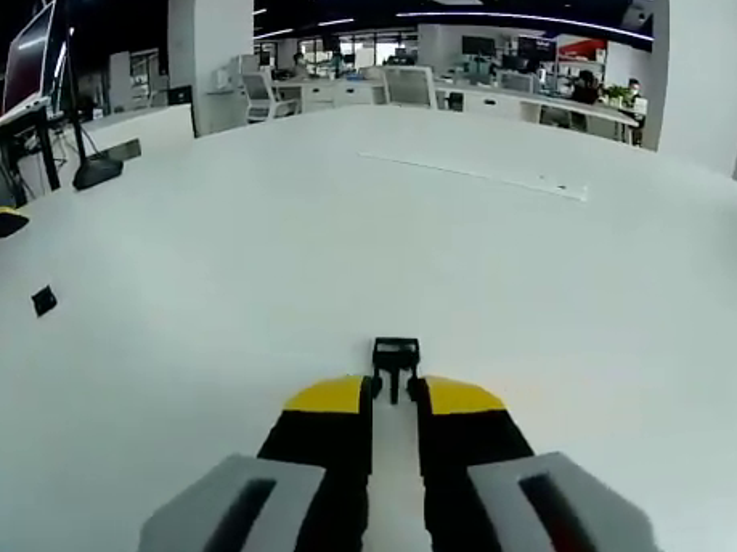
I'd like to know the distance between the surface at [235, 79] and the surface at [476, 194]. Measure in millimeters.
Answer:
From the surface at [235, 79] to the surface at [476, 194] it is 4429 mm.
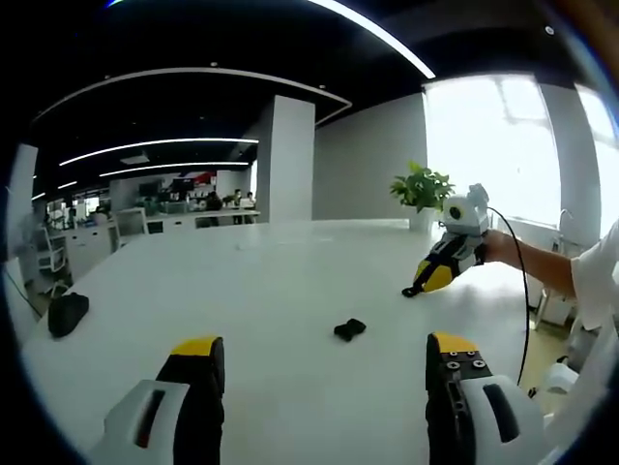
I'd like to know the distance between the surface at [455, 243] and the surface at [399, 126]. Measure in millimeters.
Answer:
From the surface at [455, 243] to the surface at [399, 126] it is 2936 mm.
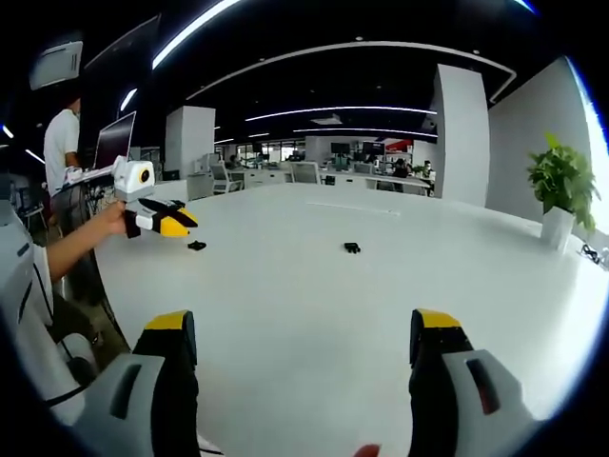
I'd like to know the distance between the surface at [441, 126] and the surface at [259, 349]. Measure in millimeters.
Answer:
From the surface at [441, 126] to the surface at [259, 349] it is 3813 mm.
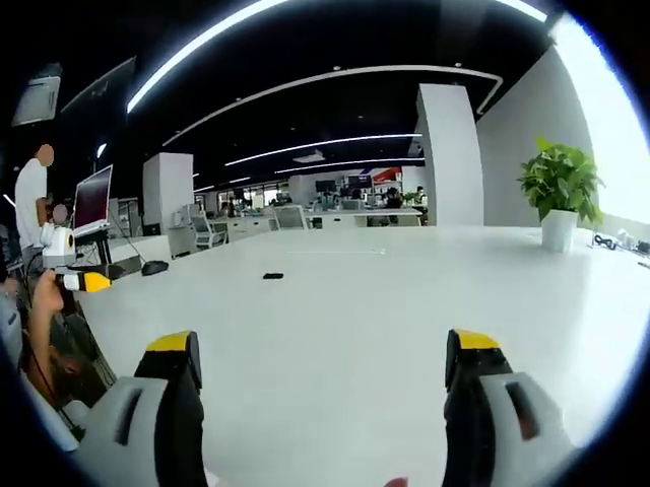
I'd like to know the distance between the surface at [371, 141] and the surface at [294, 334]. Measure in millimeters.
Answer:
From the surface at [371, 141] to the surface at [294, 334] it is 5576 mm.
